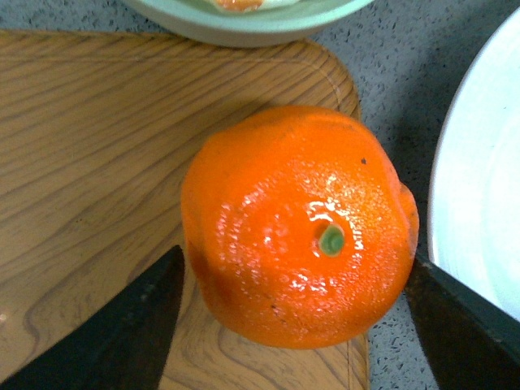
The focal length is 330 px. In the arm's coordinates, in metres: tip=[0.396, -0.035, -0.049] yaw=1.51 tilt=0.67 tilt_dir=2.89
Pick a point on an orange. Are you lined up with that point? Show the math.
Orange: pixel (296, 223)
Going straight down, the gripper lands at: (292, 258)
Gap right in the picture ≈ -0.006 m
Gap up in the picture ≈ 0.010 m
Picture right, in the arm's axes = (cos(yaw), sin(yaw)) = (cos(1.51), sin(1.51)) = (0.061, 0.998)
Picture up, in the arm's axes = (-sin(yaw), cos(yaw)) = (-0.998, 0.061)
Move = gap right × picture right + gap up × picture up = -0.006 × (0.061, 0.998) + 0.010 × (-0.998, 0.061) = (-0.010, -0.005) m
Goal = tip + move = (0.396, -0.035) + (-0.010, -0.005) = (0.386, -0.040) m
Length of the move = √((-0.010)² + (-0.005)²) = 0.011 m
Lined up (within 0.02 m)? 0.011 < 0.02, so yes
